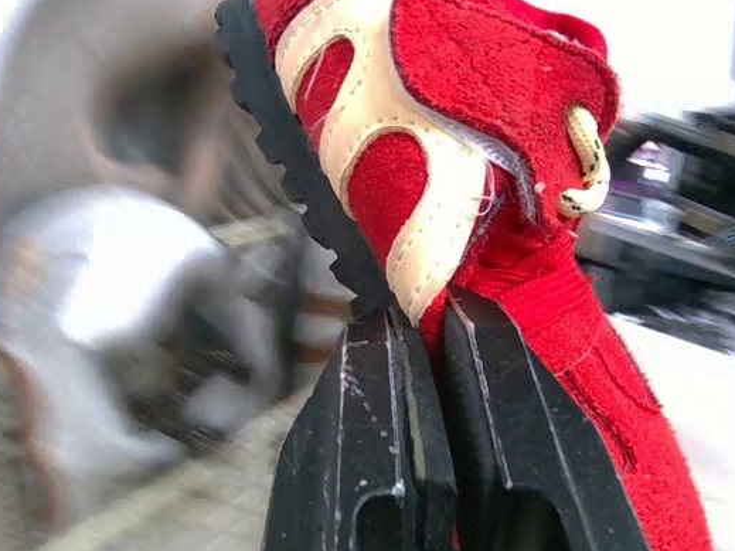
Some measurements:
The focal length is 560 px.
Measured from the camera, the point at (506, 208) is 9.1 centimeters away.
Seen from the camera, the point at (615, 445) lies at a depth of 9.3 centimeters.
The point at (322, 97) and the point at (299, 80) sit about 0.9 centimeters from each other.
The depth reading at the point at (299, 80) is 10.8 centimeters.
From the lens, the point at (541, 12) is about 10.7 centimeters away.
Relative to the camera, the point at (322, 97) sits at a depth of 10.3 centimeters.
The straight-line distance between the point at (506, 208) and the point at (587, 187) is 1.6 centimeters.
